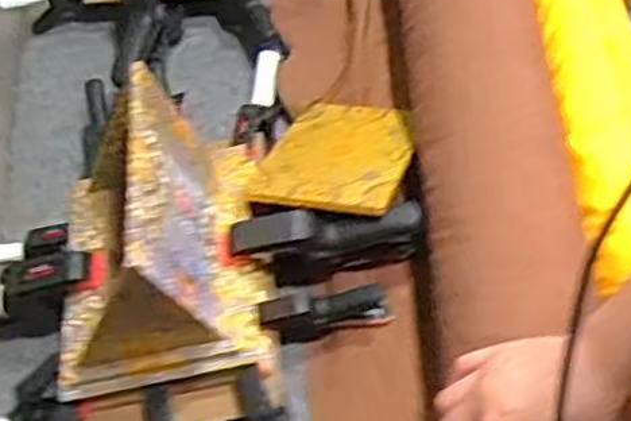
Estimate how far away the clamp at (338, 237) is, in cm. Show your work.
Endpoints: (230, 246), (425, 230)
True size ~ 17.1 cm
Size in pixels = sqrt((425 - 230)**2 + (246 - 230)**2) = 196 px
Focal length ~ 850 px
Distance = focal length * true size / size in pixels = 850 * 17.1 / 196 = 74.2 cm
